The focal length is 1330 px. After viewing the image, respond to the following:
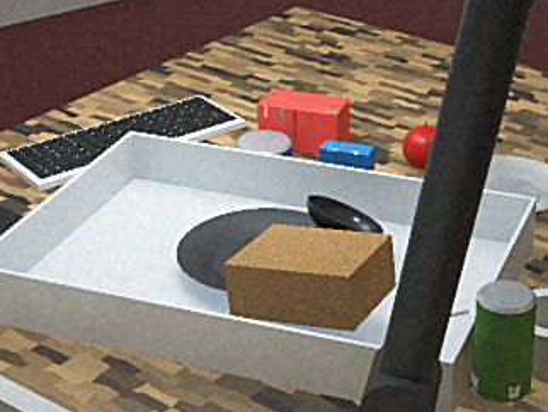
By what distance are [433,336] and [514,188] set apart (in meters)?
0.703

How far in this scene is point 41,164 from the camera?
1986 millimetres

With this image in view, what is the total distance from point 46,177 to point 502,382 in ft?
2.624

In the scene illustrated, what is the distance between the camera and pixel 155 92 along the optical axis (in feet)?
7.408

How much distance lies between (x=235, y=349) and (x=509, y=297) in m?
0.315

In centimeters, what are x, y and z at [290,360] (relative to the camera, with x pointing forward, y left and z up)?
(149.0, -1.9, -17.0)

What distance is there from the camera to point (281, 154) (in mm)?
1971

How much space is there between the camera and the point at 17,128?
84.30 inches

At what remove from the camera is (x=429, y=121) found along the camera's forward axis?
2.130m

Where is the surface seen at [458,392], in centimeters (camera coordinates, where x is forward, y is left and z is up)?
(145.7, -20.2, -20.4)

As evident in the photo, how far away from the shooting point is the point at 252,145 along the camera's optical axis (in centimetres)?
198.4

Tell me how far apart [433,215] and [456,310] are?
464 mm

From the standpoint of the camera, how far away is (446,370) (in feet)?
4.634

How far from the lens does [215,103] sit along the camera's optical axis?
2.215 m
